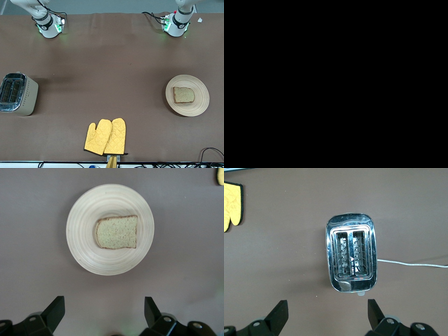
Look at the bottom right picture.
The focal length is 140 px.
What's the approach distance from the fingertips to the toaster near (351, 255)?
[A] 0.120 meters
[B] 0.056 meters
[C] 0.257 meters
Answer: [C]
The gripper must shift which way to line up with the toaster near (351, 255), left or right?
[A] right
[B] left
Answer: [A]
